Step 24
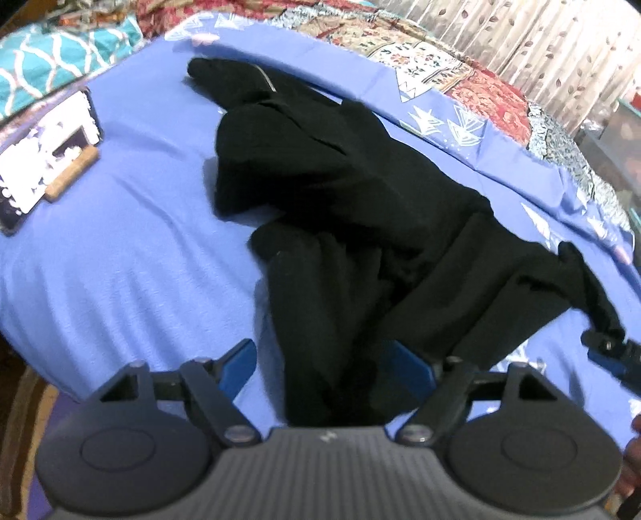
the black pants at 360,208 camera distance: 8 inches.
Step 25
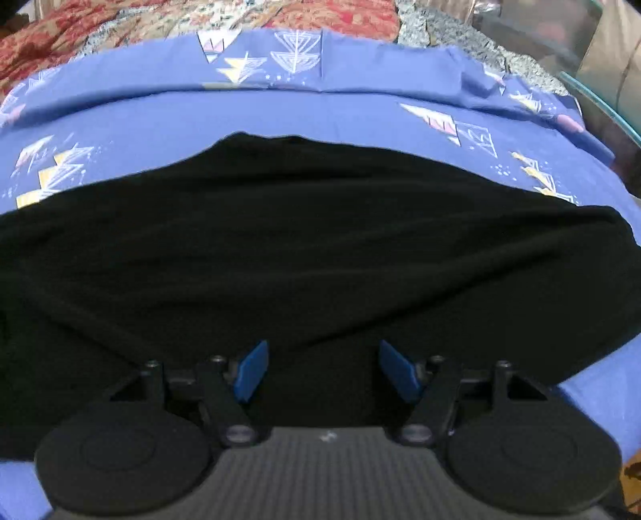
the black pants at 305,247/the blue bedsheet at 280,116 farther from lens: The blue bedsheet.
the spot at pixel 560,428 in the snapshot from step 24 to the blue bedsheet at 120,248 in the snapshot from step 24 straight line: 10 inches.
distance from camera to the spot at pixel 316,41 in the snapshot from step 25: 15 inches.
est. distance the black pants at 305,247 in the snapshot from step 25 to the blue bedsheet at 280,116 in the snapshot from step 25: 9 inches.
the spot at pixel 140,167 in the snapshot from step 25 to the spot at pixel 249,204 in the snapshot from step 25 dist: 6 inches.
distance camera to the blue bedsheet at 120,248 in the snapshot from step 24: 7 inches.
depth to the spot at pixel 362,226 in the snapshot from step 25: 8 inches.
